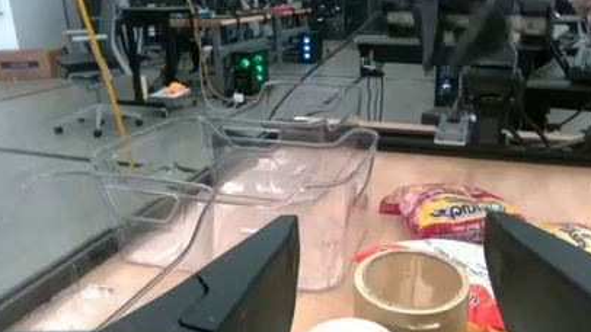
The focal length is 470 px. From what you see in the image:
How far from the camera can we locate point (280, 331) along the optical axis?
0.089 m

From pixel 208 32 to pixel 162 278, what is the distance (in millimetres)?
4527

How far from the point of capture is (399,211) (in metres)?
0.541

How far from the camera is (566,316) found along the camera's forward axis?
6.9 centimetres

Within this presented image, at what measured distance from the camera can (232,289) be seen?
7.2 centimetres

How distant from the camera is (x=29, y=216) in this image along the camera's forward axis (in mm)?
2618

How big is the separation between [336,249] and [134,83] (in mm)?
4009

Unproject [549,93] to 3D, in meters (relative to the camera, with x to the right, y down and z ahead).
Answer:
(0.536, -0.152, 0.937)

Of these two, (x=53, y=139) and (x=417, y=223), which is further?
(x=53, y=139)

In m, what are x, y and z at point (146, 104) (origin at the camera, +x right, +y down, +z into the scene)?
(-1.290, -0.547, 4.256)

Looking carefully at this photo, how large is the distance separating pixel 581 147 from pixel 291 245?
0.715 metres

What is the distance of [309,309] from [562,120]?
2.689 feet

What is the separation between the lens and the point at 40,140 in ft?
12.590

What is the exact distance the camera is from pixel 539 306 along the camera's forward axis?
0.078 metres

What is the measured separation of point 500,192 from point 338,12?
459.1 centimetres

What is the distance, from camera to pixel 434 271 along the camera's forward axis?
244mm

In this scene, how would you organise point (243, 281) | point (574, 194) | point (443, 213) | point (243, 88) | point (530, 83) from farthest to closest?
point (243, 88) > point (530, 83) > point (574, 194) > point (443, 213) > point (243, 281)

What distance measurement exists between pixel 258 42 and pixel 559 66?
419.1 cm

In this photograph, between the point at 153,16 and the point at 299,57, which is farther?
the point at 299,57

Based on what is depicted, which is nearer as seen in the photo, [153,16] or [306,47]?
[153,16]

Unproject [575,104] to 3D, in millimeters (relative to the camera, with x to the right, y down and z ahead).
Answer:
(577, -127, 909)

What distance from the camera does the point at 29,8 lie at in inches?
228.94

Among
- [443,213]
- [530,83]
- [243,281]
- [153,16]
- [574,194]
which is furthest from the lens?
[153,16]
